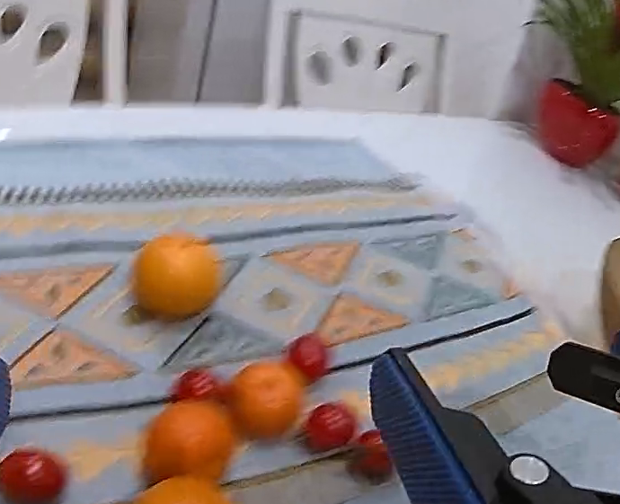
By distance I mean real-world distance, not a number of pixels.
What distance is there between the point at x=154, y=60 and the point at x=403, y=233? 1132 mm
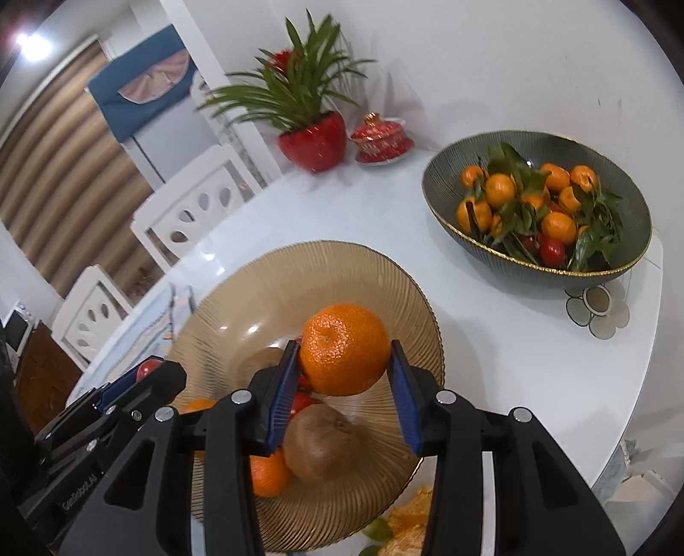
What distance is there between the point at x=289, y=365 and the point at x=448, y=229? 175 mm
